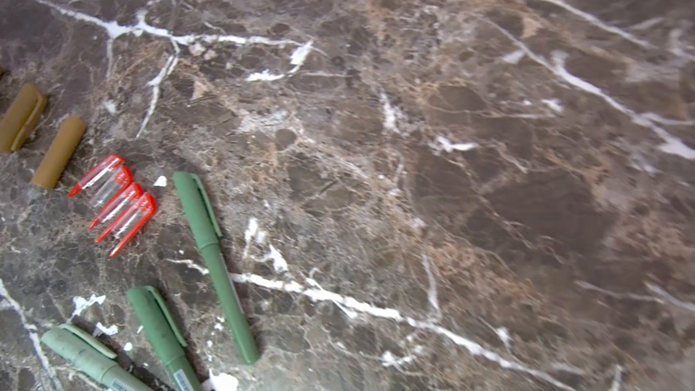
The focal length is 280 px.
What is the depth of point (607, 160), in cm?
17.8
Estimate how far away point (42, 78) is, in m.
0.249
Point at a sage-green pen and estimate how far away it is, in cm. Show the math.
Position in the image: (193, 198)
Edge pixels: (184, 172), (254, 361)
Size in the image = sqrt((254 - 184)^2 + (361 - 172)^2) = 202 px
True size ≈ 13.5 cm
Distance from the camera = focal length * true size / size in the image = 280 * 13.5 / 202 = 18.7 cm
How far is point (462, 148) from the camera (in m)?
0.191
